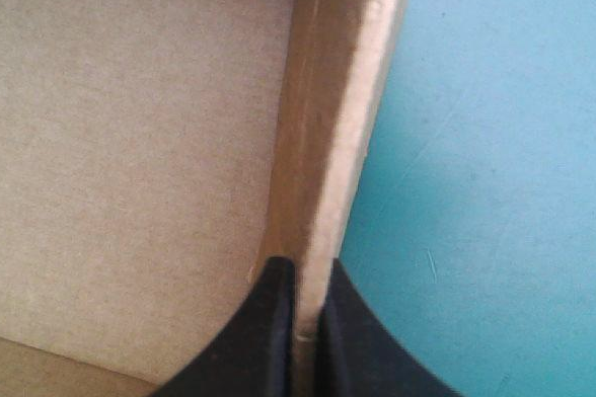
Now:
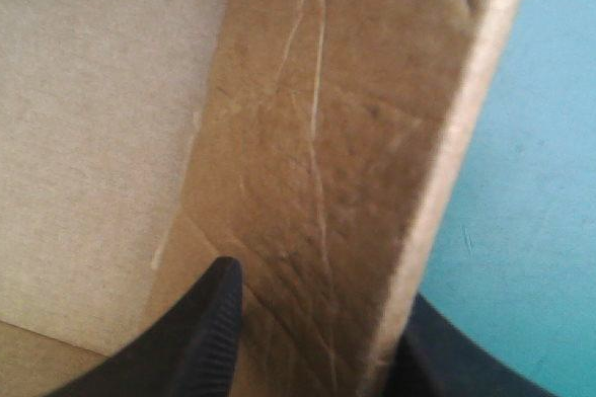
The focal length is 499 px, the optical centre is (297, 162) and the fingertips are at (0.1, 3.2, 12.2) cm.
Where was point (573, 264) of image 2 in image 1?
[530, 283]
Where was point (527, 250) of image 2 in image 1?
[486, 271]
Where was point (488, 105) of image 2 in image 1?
[441, 140]
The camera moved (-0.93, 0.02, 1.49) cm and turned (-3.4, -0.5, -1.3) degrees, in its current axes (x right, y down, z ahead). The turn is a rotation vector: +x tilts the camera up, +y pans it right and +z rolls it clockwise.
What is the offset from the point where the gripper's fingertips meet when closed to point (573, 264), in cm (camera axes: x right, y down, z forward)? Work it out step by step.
Match in image 1: (530, 283)
Lens distortion: small
With the camera's turn undone = (530, 283) rotated by (3.4, 0.5, 1.3) degrees = (530, 258)
Shift in x = 530 − 573 = -43 px
Pixels from centre = 530 − 297 = 233 px
Depth = (focal length × move right − pixels from centre × move ahead) / shift = (499 × (-0.93) − 233 × 1.49) / (-43) = (-464.07 − 347.17) / (-43) = -811.24 / (-43) = 18.9 cm
Right of the camera ≈ 10.3 cm
Down from the camera ≈ 3.8 cm
Offset = (right, down, depth) − fingertips = (10.3, 3.8, 18.9) − (0.1, 3.2, 12.2) = (10.2, 0.6, 6.7) cm
Would the fingertips close on that exact spot? no
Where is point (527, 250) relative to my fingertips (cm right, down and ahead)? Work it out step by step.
Match in image 1: (486, 271)
Lens distortion: small
With the camera's turn undone = (486, 271) rotated by (3.4, 0.5, 1.3) degrees = (487, 245)
Shift in x = 487 − 527 = -40 px
Pixels from centre = 487 − 297 = 190 px
Depth = (focal length × move right − pixels from centre × move ahead) / shift = (499 × (-0.93) − 190 × 1.49) / (-40) = (-464.07 − 283.1) / (-40) = -747.17 / (-40) = 18.7 cm
Right of the camera = (x − centre x) × depth / focal length = (527 − 297) × 18.7 / 499 = 8.6 cm
Down from the camera = (y − centre y) × depth / focal length = (250 − 162) × 18.7 / 499 = 3.3 cm
Offset = (right, down, depth) − fingertips = (8.6, 3.3, 18.7) − (0.1, 3.2, 12.2) = (8.5, 0.1, 6.5) cm
Would the fingertips close on that exact spot? no
